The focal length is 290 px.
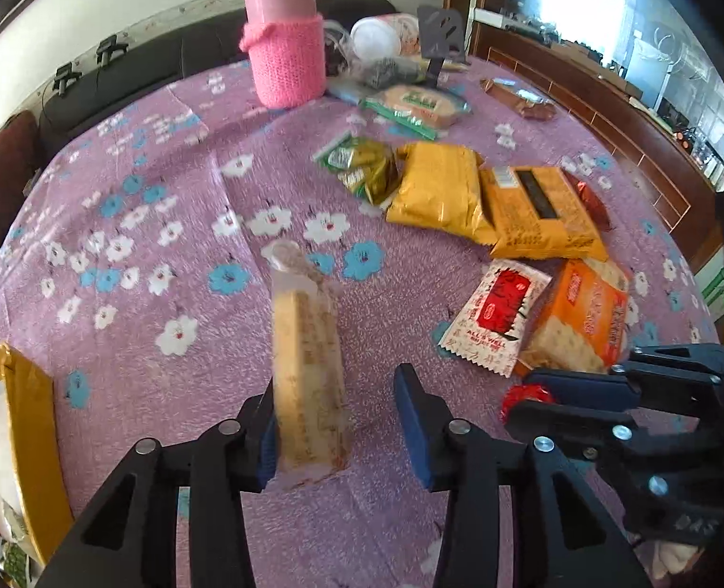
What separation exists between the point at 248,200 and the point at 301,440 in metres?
0.153

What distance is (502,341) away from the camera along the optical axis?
125mm

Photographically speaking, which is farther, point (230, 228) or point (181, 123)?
point (181, 123)

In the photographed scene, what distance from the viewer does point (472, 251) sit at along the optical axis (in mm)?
169

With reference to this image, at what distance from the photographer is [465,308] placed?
145 mm

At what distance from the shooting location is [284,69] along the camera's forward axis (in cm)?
21.2

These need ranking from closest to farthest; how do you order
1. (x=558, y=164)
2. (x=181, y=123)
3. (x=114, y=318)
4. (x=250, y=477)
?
(x=250, y=477) → (x=114, y=318) → (x=558, y=164) → (x=181, y=123)

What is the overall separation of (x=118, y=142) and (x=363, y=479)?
450 mm

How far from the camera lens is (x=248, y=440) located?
2.76 inches

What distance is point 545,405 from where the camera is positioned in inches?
3.40

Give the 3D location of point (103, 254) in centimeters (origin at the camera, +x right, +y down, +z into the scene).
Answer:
(-19.0, -3.0, 15.2)

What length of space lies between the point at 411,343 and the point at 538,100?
0.365 meters

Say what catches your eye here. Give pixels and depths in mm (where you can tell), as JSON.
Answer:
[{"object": "yellow cracker packet", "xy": [306, 373], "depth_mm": 93}, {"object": "yellow cardboard box", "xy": [30, 411]}]

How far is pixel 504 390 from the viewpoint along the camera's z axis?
12.6cm

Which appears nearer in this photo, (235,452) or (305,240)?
(235,452)

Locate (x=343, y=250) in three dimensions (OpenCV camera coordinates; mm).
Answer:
(-10, -24, 161)

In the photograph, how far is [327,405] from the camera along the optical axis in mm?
94

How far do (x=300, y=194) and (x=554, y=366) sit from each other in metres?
0.177
